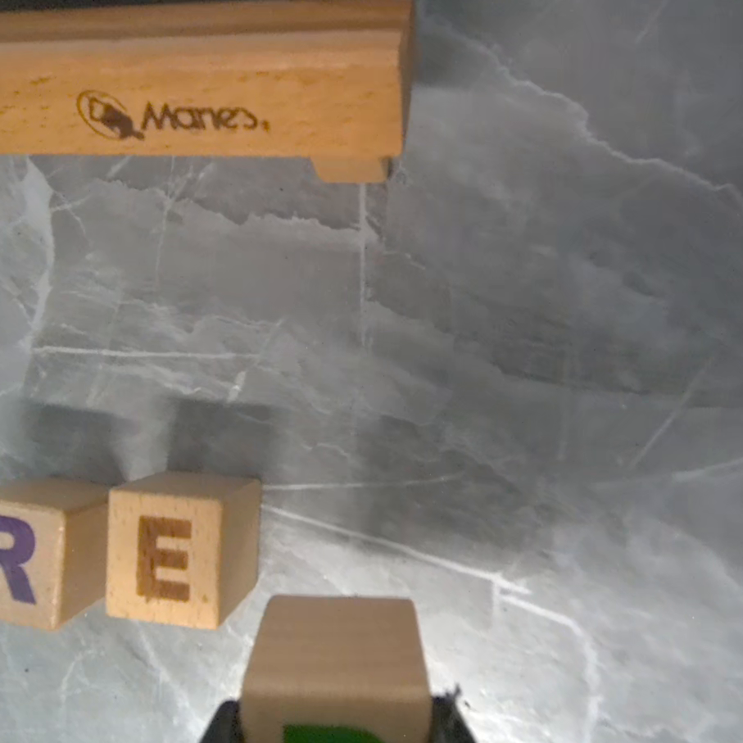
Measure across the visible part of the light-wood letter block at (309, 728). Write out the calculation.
True size ≈ 2.7 cm
Endpoints: (243, 727), (428, 732)
Size in pixels = √((428 - 243)² + (732 - 727)²) = 185 px
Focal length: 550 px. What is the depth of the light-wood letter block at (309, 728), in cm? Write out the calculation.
Depth = focal length · true size / size in pixels = 550 · 2.7 / 185 = 8.0 cm
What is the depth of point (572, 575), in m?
0.144
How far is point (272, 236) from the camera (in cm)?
15.5
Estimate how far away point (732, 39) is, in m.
0.133
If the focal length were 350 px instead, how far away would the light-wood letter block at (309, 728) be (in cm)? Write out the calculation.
Depth = focal length · true size / size in pixels = 350 · 2.7 / 185 = 5.1 cm
